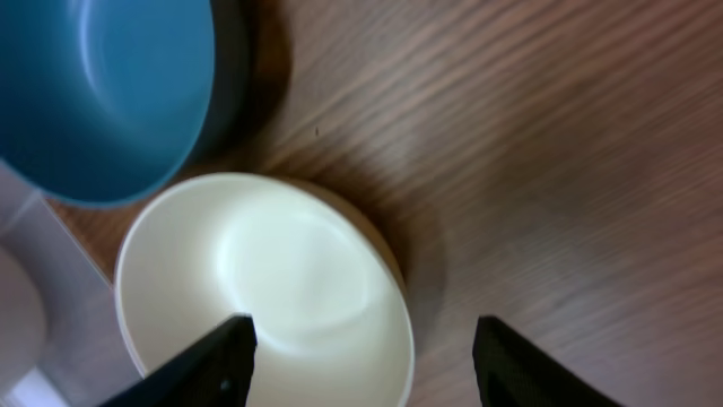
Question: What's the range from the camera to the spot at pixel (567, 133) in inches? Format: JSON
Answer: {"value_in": 7.5}

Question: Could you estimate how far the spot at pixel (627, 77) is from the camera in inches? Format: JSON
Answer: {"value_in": 7.0}

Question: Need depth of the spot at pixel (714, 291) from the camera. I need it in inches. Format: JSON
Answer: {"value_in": 7.6}

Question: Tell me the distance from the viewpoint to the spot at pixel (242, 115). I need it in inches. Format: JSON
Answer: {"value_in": 9.1}

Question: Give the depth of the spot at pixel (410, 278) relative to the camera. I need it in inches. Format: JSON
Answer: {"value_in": 9.2}

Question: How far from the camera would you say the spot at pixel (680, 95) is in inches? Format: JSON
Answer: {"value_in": 6.9}

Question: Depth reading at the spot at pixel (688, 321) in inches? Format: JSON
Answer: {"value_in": 7.9}

